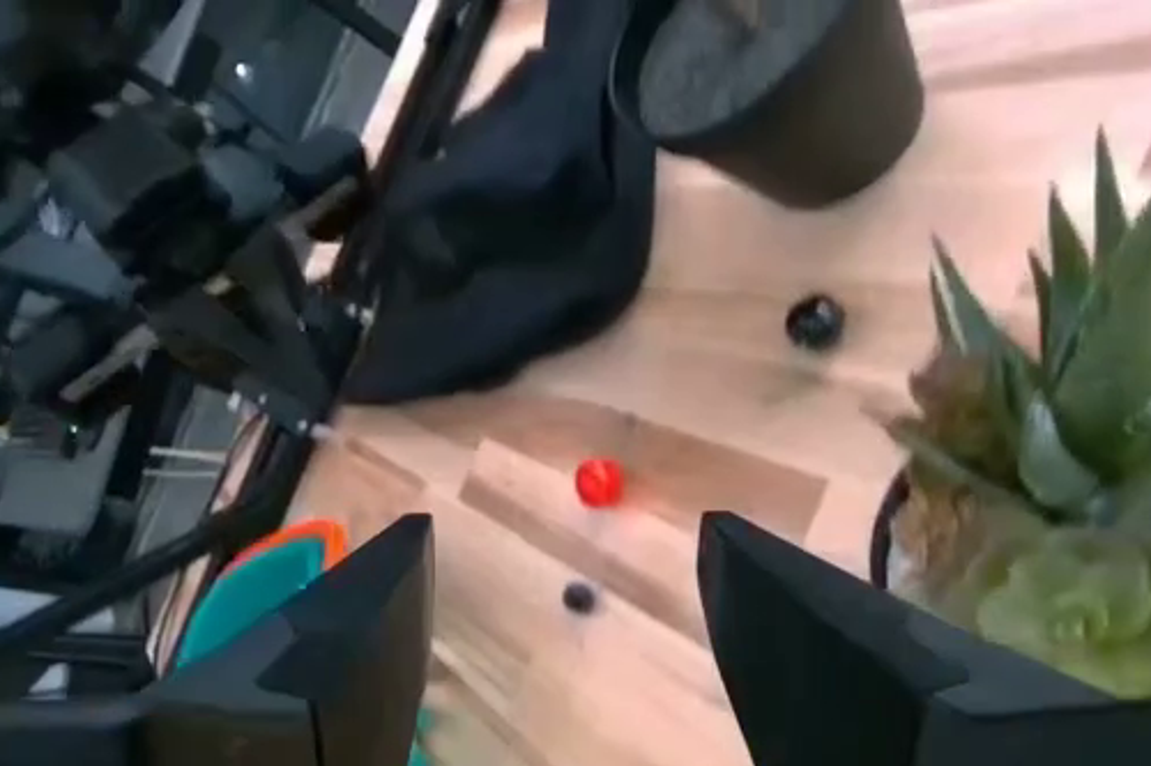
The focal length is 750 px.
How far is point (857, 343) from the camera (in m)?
0.320
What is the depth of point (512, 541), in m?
0.437
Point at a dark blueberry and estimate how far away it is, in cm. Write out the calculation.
Position in the image: (816, 318)
Endpoints: (786, 323), (843, 323)
Size in the image = 843 − 786 = 57 px
Physical size ≈ 2.3 cm
Distance = focal length × physical size ÷ size in the image = 750 × 2.3 ÷ 57 = 30.3 cm
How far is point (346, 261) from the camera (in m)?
0.695
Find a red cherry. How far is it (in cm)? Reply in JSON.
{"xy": [599, 472], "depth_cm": 38.0}
